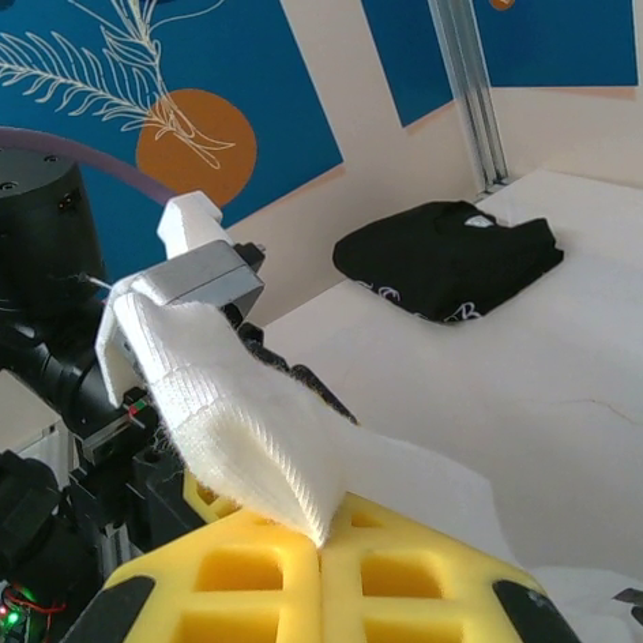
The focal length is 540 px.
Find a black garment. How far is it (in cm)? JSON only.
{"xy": [442, 259], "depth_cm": 60.6}
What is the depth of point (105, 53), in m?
0.63
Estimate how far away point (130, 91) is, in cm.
65.1
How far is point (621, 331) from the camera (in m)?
0.49
